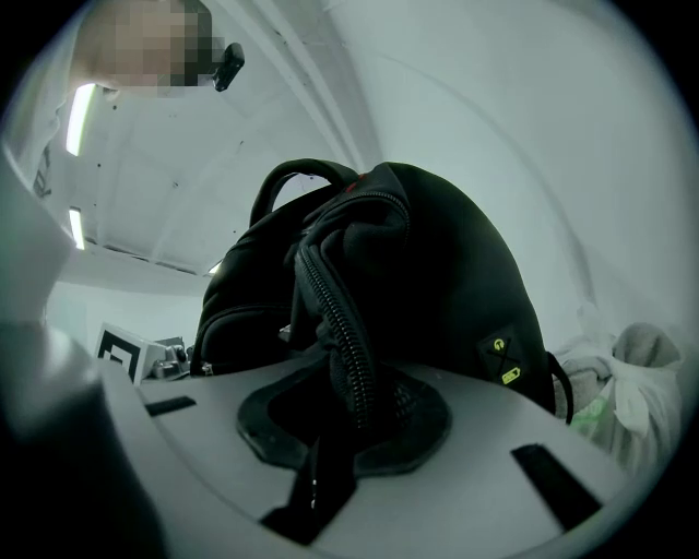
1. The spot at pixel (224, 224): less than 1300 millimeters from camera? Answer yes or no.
no
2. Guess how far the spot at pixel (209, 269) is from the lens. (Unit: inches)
150.0
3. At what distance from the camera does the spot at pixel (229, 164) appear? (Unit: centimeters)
170.5
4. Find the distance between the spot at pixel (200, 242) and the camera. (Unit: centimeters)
290.6
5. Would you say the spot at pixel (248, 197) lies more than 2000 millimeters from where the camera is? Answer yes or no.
yes
